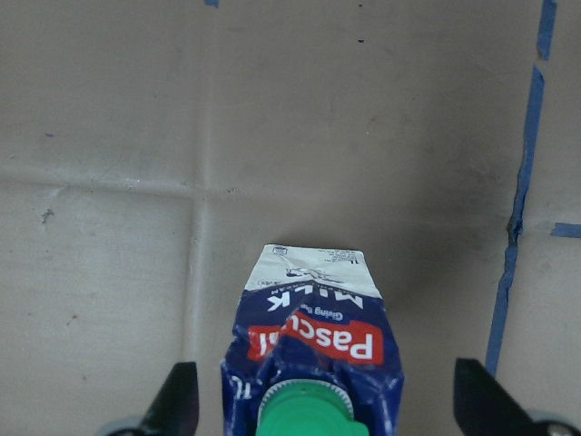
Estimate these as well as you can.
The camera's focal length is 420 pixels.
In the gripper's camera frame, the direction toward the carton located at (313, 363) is up.
